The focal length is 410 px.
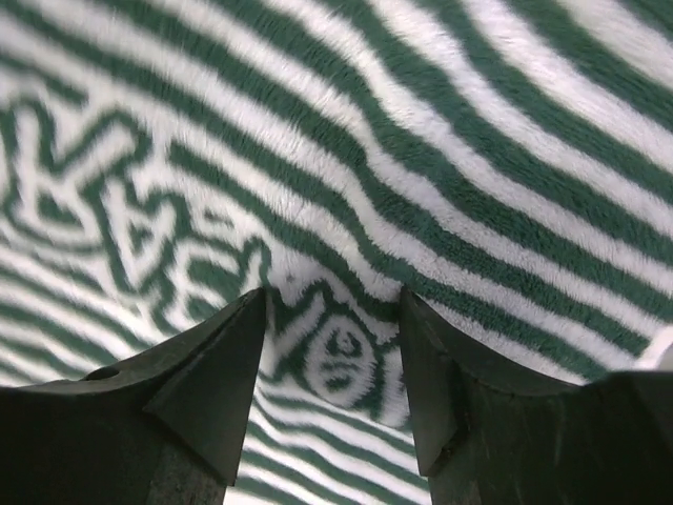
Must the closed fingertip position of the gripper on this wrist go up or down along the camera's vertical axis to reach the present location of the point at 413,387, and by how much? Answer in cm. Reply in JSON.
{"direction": "down", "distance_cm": 2.0}

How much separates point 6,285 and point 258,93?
0.455ft

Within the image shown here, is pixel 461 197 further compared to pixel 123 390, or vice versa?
pixel 461 197

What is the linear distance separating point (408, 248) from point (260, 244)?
0.170 ft

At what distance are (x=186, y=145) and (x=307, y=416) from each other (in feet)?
0.390

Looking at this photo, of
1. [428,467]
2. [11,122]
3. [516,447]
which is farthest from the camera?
[11,122]

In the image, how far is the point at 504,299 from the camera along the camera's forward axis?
144 millimetres

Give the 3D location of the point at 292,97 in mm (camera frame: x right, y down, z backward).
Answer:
(-16, -47, -125)

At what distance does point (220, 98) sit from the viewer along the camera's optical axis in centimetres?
12.8

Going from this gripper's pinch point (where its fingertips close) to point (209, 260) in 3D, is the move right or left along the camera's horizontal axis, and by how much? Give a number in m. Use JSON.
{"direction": "left", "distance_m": 0.044}

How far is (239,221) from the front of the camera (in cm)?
14.4

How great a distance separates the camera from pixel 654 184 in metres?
0.124

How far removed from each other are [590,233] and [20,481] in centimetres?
14.6

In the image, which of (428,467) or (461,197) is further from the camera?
(461,197)

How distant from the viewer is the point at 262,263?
149 millimetres

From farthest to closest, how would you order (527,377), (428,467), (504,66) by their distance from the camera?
(504,66), (428,467), (527,377)

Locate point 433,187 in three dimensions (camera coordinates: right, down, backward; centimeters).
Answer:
(2.8, -2.0, -13.1)

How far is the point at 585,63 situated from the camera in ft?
0.371

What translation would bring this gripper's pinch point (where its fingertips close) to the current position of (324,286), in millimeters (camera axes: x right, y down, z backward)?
(-2, -5, 0)

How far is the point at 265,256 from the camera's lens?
0.148 metres

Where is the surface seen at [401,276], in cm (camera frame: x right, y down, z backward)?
(2.0, 0.9, -14.4)

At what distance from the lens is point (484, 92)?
4.68 inches

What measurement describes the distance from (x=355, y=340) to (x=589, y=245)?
8.7cm

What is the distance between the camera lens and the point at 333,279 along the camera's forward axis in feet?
0.486

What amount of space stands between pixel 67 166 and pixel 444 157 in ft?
0.427

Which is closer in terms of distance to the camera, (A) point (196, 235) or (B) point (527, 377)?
(B) point (527, 377)

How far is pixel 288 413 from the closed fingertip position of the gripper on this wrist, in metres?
0.062
